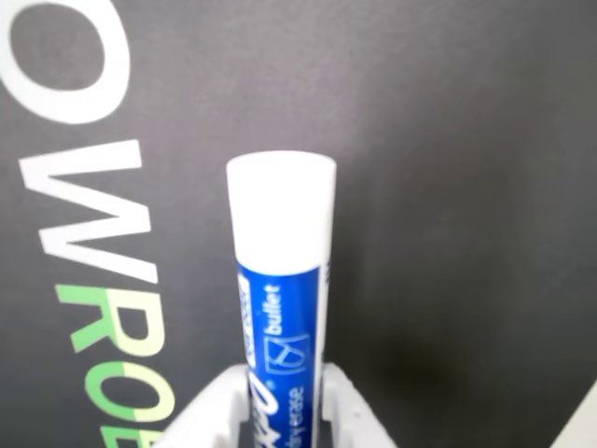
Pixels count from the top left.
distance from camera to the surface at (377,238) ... 13 cm
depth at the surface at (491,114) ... 11 cm
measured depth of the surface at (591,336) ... 15 cm
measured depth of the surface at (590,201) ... 12 cm
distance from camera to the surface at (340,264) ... 14 cm
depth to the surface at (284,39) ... 11 cm
